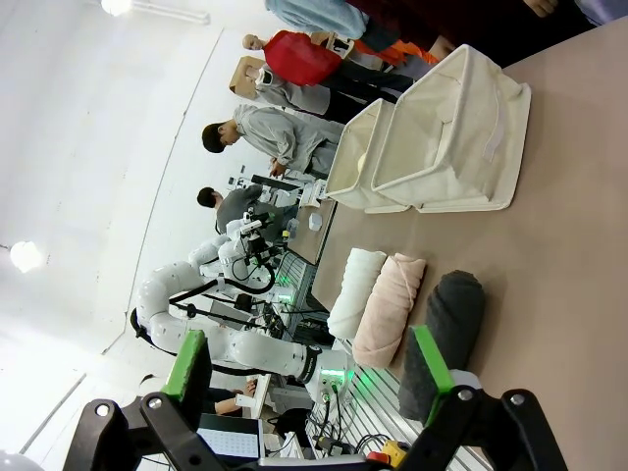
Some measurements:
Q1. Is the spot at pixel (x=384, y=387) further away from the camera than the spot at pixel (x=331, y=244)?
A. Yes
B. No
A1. B. No

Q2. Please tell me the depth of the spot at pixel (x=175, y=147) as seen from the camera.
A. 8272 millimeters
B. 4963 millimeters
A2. B. 4963 millimeters

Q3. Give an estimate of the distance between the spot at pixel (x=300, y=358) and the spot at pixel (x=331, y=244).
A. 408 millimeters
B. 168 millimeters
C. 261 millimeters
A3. A. 408 millimeters

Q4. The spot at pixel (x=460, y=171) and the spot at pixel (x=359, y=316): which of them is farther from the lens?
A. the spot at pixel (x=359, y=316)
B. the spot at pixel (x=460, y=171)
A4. A. the spot at pixel (x=359, y=316)

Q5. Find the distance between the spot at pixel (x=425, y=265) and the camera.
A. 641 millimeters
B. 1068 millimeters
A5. A. 641 millimeters

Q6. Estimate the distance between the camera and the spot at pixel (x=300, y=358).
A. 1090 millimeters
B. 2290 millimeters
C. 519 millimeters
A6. A. 1090 millimeters

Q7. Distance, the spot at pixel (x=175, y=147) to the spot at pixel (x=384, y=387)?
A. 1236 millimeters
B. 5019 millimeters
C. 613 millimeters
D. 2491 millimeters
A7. B. 5019 millimeters

